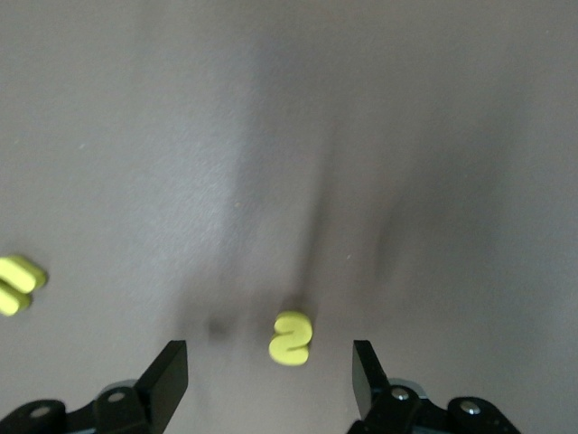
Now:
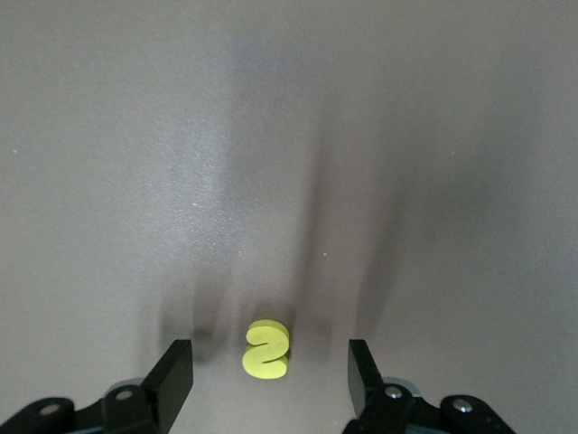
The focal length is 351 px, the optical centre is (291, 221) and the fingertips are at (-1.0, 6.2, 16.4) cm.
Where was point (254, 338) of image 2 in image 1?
[281, 327]
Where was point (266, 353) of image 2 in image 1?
[291, 341]
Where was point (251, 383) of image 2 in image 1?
[277, 368]
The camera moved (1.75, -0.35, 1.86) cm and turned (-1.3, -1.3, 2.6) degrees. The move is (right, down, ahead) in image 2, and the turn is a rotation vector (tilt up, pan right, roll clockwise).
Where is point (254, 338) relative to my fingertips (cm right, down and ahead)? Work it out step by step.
Match in image 1: (281, 327)
Lens distortion: small
Corrected for the turn = (281, 327) rotated by (1.3, 1.3, -2.6) degrees = (294, 319)
Shift in x = 294 − 254 = 40 px
Pixels from centre = 294 − 291 = 3 px
Depth = (focal length × move right − pixels from centre × move ahead) / shift = (351 × 1.75 − 3 × 1.86) / 40 = (614.25 − 5.58) / 40 = 608.67 / 40 = 15.2 cm
Right of the camera = (x − centre x) × depth / focal length = (254 − 291) × 15.2 / 351 = -1.6 cm
Down from the camera = (y − centre y) × depth / focal length = (338 − 221) × 15.2 / 351 = 5.1 cm
From the fingertips = (right, down, depth) − fingertips = (-1.6, 5.1, 15.2) − (-1.0, 6.2, 16.4) = (-0.6, -1.1, -1.2) cm
Between the fingers? maybe
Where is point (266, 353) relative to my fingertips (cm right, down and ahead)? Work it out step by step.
Match in image 1: (291, 341)
Lens distortion: small
Corrected for the turn = (291, 341) rotated by (1.3, 1.3, -2.6) degrees = (304, 332)
Shift in x = 304 − 266 = 38 px
Pixels from centre = 304 − 291 = 13 px
Depth = (focal length × move right − pixels from centre × move ahead) / shift = (351 × 1.75 − 13 × 1.86) / 38 = (614.25 − 24.18) / 38 = 590.07 / 38 = 15.5 cm
Right of the camera = (x − centre x) × depth / focal length = (266 − 291) × 15.5 / 351 = -1.1 cm
Down from the camera = (y − centre y) × depth / focal length = (353 − 221) × 15.5 / 351 = 5.8 cm
From the fingertips = (right, down, depth) − fingertips = (-1.1, 5.8, 15.5) − (-1.0, 6.2, 16.4) = (-0.1, -0.4, -0.9) cm
Between the fingers? yes
